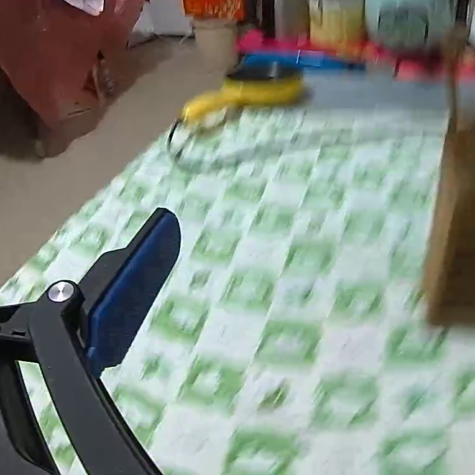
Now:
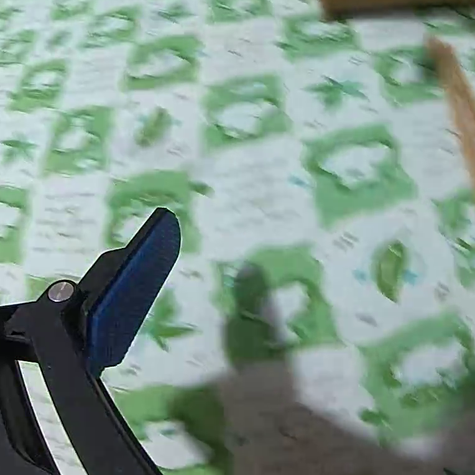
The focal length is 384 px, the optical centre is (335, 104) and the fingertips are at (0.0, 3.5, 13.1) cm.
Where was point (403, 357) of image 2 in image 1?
out of view
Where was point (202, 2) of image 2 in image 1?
[327, 289]
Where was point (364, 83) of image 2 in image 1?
[438, 395]
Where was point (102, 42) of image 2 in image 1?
[237, 305]
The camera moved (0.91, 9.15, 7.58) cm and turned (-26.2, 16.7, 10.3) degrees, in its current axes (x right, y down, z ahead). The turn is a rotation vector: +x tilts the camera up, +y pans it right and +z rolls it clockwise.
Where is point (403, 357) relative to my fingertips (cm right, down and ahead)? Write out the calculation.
Match in image 1: out of view, so can't triangulate
Depth ~ 11.6 cm
Right of the camera ~ 2.5 cm
Down from the camera ~ 9.2 cm
From the fingertips = (right, down, depth) - fingertips = (2.5, 9.2, 11.6) - (0.0, 3.5, 13.1) = (2.5, 5.7, -1.5) cm
Between the fingers? no
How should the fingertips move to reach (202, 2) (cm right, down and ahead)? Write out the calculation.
Match in image 1: (327, 289)
Lens distortion: too large to triangulate
Depth ~ 24.9 cm
Right of the camera ~ -9.3 cm
Down from the camera ~ -7.1 cm
From the fingertips = (right, down, depth) - fingertips = (-9.3, -7.1, 24.9) - (0.0, 3.5, 13.1) = (-9.3, -10.6, 11.8) cm
Between the fingers? no
